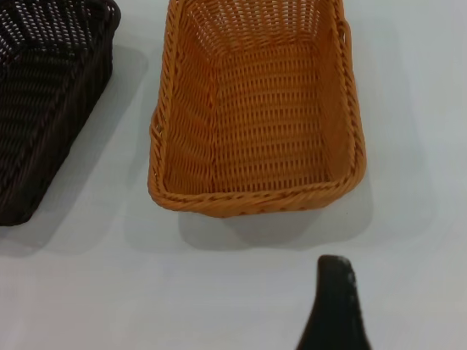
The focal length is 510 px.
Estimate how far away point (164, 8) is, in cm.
69.9
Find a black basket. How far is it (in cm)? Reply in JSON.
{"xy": [41, 96], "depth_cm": 63.9}
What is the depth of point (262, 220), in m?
0.52
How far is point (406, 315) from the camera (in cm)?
45.7
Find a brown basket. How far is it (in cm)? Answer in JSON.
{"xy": [258, 96], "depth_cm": 58.9}
